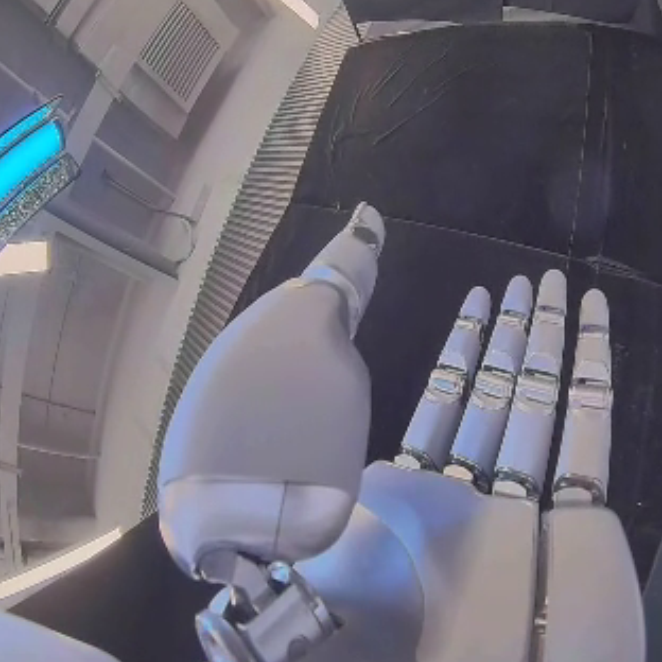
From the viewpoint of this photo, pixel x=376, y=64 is 111.2 cm away.
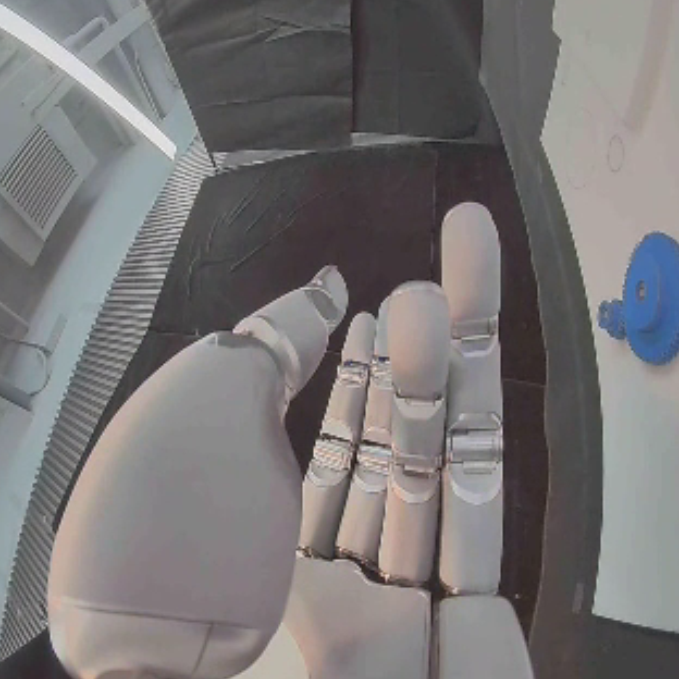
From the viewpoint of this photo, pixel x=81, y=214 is 157.6 cm away.
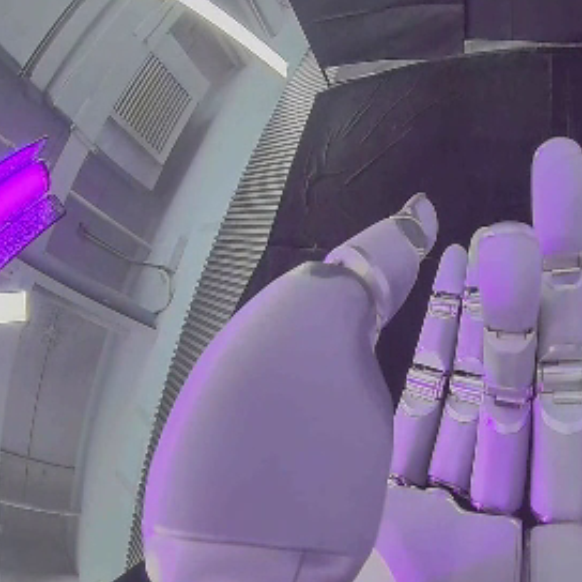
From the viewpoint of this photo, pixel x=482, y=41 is 81.0 cm away.
